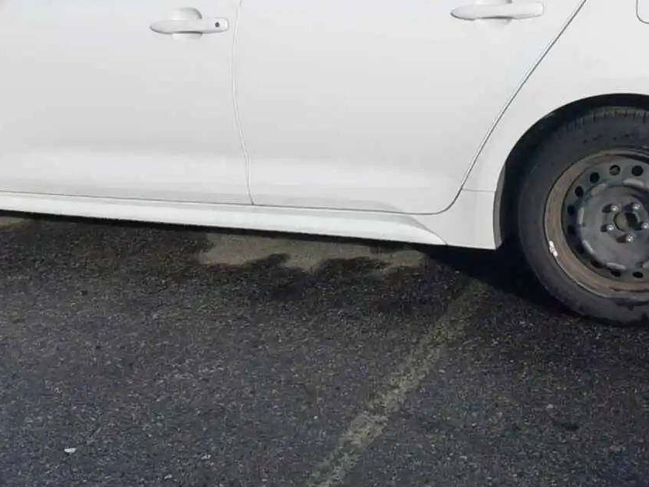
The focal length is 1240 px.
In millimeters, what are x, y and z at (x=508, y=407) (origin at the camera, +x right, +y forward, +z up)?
(549, 3726, -486)

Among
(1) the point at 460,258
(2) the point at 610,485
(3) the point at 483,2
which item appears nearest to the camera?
(2) the point at 610,485

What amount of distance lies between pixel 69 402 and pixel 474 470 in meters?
1.29

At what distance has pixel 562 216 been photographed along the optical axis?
4.08 meters

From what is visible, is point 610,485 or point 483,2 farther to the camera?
point 483,2

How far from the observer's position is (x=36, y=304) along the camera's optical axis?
15.1ft

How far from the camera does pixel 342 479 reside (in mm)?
3415

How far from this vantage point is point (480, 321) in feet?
14.1

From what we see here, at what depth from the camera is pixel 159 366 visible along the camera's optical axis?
13.4 ft

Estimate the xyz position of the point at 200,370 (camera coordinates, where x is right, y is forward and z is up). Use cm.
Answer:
(-39, 404, -40)

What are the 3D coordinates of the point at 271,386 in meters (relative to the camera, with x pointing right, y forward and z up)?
(-0.16, 3.92, -0.44)

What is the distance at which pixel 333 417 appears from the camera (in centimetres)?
373

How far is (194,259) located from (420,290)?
94cm

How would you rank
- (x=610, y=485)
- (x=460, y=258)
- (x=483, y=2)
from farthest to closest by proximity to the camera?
(x=460, y=258), (x=483, y=2), (x=610, y=485)

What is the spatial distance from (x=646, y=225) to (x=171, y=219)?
1.72 metres

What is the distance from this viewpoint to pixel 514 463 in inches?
136

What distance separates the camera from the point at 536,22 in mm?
3879

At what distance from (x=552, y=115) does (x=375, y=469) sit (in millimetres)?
1311

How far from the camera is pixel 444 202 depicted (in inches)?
165

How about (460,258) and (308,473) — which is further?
(460,258)

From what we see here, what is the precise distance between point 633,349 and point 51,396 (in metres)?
1.85

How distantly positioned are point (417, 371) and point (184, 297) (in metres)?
1.04
